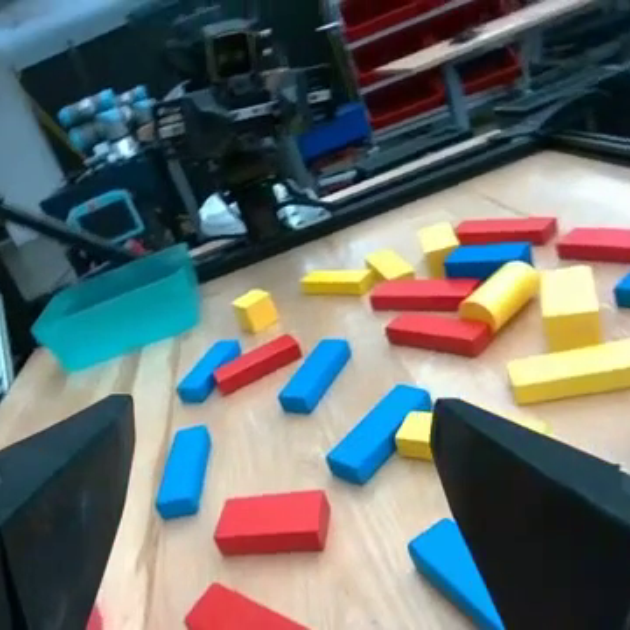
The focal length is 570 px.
(1) How far should the jaws open to grab the red block seen at (272, 524) (cm)?
Solution: Around 3.0 centimetres across.
(2) How far should the jaws open to grab the yellow bar seen at (497, 300) (cm)?
Solution: Around 3.1 centimetres across.
(3) Estimate the real-world distance between the yellow block seen at (622, 364) and the red block seen at (272, 524). Give it in cm.
Solution: That's roughly 21.3 centimetres.
(4) What's nearer the camera in this picture, the red block seen at (272, 524) or the yellow bar seen at (497, 300)?
Solution: That's the red block.
(5) what length is the red block seen at (272, 524)
Give it in cm.
Solution: I'd say 6.3 centimetres.
